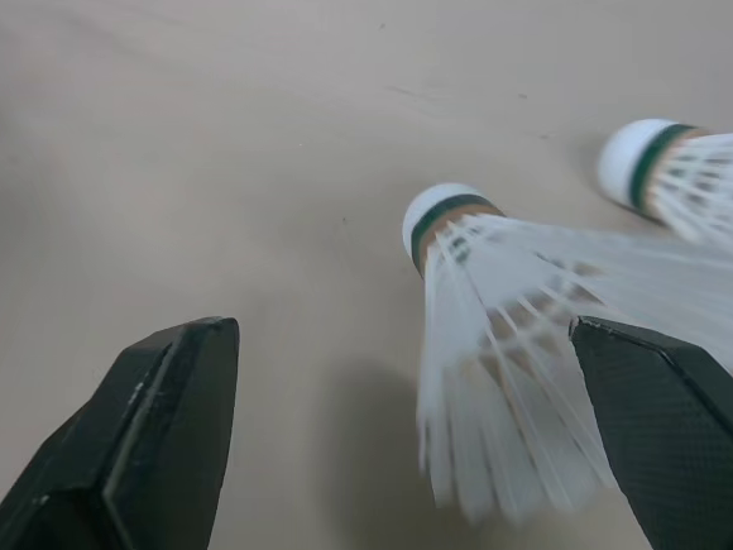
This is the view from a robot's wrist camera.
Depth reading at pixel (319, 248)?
Looks like 14.8 centimetres.
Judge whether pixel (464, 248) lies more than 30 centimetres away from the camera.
nope
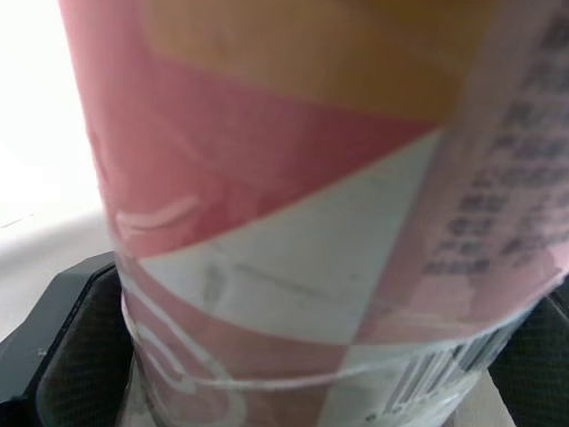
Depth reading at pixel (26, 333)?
Looks like 6.2 centimetres.
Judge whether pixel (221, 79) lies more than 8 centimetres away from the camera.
nope
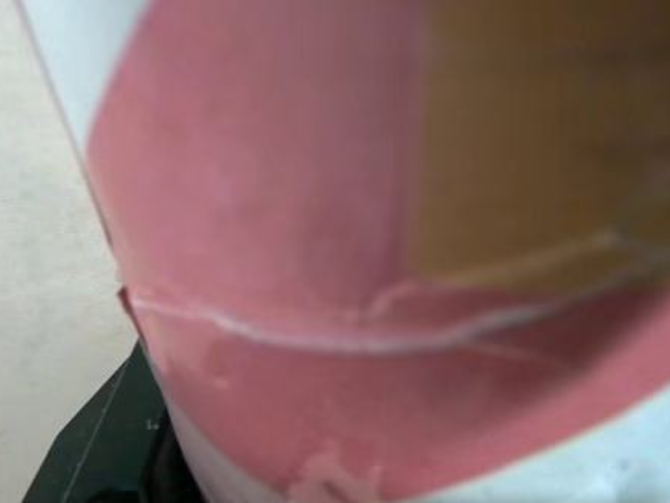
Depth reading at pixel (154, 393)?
Looks like 7.0 centimetres.
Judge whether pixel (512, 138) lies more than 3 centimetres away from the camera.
yep
